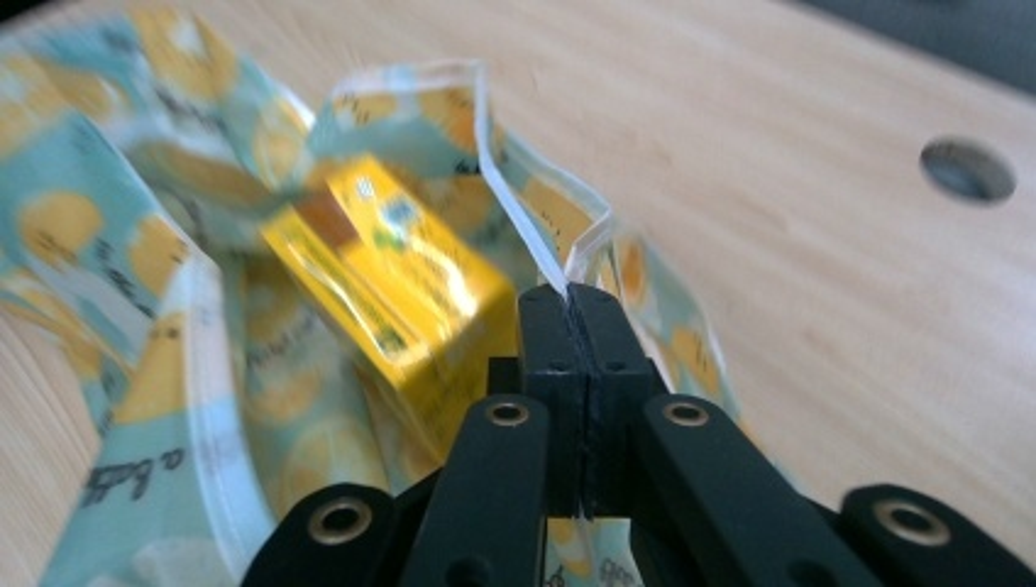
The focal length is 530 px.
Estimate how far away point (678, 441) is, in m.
0.064
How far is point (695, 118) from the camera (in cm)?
32.2
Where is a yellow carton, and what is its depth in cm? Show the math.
Pixel: (409, 289)
Edge pixels: (355, 339), (469, 250)
Size in the image = √((469 − 355)² + (339 − 250)²) = 145 px
True size ≈ 3.5 cm
Distance = focal length × true size / size in the image = 530 × 3.5 / 145 = 12.8 cm
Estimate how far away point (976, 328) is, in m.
0.253
